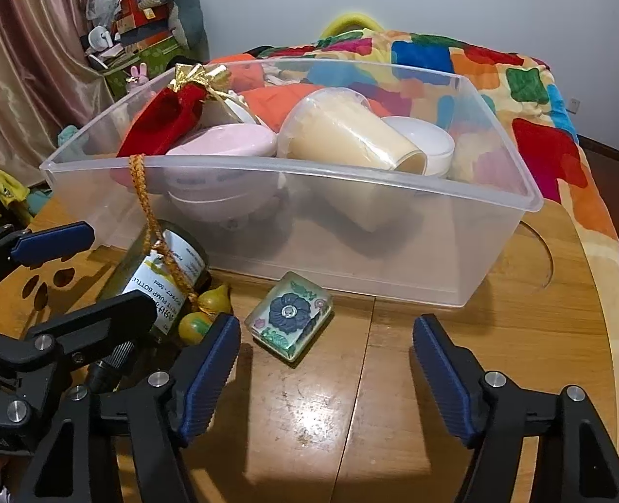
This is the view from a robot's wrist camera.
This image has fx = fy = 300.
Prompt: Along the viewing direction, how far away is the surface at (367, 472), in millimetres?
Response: 94 millimetres.

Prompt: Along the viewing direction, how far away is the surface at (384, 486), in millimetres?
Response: 89 millimetres.

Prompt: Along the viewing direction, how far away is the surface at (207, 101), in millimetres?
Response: 150 millimetres.

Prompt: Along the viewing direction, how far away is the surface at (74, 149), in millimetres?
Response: 144 millimetres.

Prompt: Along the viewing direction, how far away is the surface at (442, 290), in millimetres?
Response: 128 millimetres.

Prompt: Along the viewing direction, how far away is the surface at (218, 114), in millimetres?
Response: 158 millimetres.

